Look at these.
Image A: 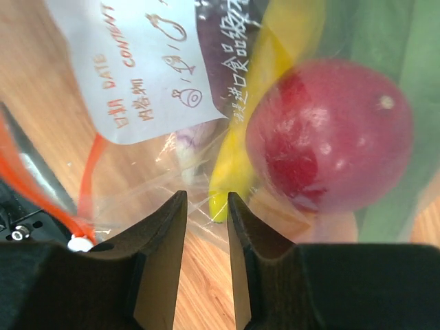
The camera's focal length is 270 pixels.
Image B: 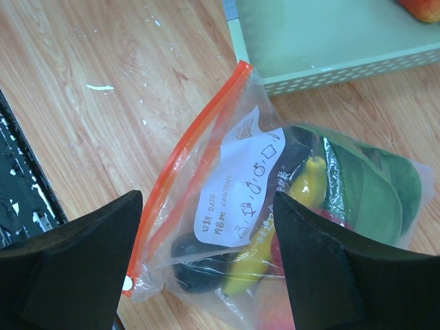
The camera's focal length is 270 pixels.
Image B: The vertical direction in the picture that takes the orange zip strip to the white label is down.
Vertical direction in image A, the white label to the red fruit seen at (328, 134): down.
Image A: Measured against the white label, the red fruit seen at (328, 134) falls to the right in the image.
